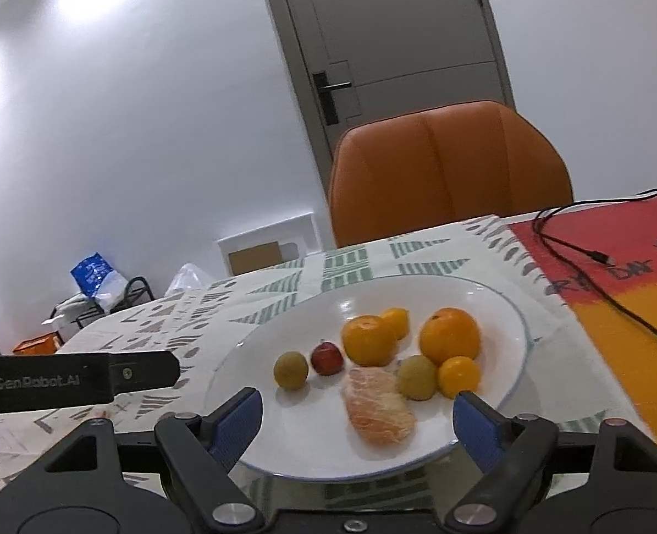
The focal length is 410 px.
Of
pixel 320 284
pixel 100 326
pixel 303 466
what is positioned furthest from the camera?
pixel 100 326

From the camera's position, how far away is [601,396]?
17.5 centimetres

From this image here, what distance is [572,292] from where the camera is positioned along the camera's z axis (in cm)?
30.2

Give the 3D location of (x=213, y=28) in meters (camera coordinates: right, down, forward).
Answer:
(-0.508, -1.033, 1.509)

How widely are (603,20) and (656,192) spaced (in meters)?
0.567

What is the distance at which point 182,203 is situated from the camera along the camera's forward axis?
1.799 metres

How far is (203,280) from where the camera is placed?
1.742 metres

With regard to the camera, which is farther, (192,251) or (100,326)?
(192,251)

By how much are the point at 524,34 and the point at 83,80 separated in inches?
75.83

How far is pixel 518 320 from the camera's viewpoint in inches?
8.85

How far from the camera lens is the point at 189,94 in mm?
1621

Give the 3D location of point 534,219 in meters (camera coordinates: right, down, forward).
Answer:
(0.259, -0.065, 0.473)

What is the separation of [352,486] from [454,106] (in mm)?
788

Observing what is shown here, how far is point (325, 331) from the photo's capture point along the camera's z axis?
32.3cm

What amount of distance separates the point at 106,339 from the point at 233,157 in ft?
4.349

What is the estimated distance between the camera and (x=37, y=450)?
0.297 m

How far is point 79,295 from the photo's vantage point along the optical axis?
6.074ft

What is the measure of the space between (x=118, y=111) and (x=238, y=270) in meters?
0.972

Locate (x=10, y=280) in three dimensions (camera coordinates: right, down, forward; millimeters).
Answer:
(-2005, 38, 2011)

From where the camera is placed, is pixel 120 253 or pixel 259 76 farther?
pixel 120 253

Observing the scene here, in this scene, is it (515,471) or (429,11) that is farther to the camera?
(429,11)

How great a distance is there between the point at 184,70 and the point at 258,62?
0.336 m

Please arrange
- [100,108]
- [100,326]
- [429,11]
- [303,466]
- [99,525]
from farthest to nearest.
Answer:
[100,108] > [429,11] > [100,326] > [303,466] > [99,525]
